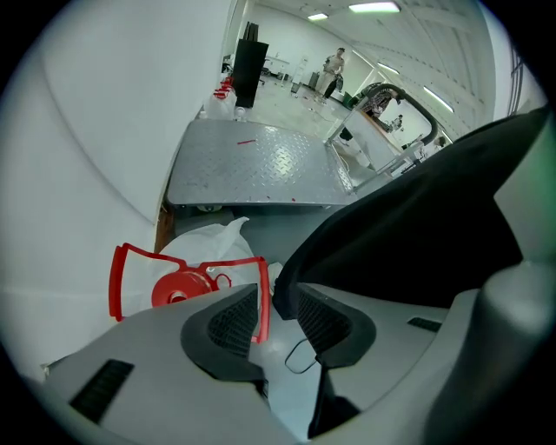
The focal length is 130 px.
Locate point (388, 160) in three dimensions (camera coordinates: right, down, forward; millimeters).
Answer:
(618, -336, 547)

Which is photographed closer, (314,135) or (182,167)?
(182,167)

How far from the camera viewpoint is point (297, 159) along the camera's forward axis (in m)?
0.762

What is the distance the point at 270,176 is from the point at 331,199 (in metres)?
0.380

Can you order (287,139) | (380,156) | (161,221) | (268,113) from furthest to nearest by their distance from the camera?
(268,113) > (287,139) > (380,156) > (161,221)

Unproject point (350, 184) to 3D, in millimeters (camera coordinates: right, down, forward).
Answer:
(524, -259, 828)

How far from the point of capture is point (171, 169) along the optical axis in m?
0.509

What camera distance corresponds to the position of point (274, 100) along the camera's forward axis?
2259 mm

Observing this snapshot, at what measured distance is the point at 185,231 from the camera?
0.541 m

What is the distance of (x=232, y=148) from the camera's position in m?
0.639

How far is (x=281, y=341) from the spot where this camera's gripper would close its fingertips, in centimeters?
65.6

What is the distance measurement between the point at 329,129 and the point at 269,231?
2.913 metres

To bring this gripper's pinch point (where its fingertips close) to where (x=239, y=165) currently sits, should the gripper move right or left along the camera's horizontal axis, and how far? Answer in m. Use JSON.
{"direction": "left", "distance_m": 0.188}

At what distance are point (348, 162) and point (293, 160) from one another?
1170mm

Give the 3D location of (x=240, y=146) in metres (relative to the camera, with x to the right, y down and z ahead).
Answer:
(-0.197, -0.420, 0.661)

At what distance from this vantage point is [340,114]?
339.3cm

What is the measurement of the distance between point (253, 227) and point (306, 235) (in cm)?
32.8

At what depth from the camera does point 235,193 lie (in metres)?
0.555

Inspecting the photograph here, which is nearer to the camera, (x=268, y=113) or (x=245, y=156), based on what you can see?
(x=245, y=156)

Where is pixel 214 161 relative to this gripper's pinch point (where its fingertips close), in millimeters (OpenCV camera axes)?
(-309, -350, 466)

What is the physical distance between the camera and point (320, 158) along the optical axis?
852 millimetres

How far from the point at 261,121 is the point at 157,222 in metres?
1.976

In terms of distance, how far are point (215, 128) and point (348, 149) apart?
8.425 ft

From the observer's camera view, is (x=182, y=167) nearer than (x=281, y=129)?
Yes

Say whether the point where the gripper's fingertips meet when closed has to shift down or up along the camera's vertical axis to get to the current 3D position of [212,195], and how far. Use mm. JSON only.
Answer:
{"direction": "up", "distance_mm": 165}

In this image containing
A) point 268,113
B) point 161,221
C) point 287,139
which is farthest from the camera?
point 268,113

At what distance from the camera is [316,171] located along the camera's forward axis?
78.0 centimetres
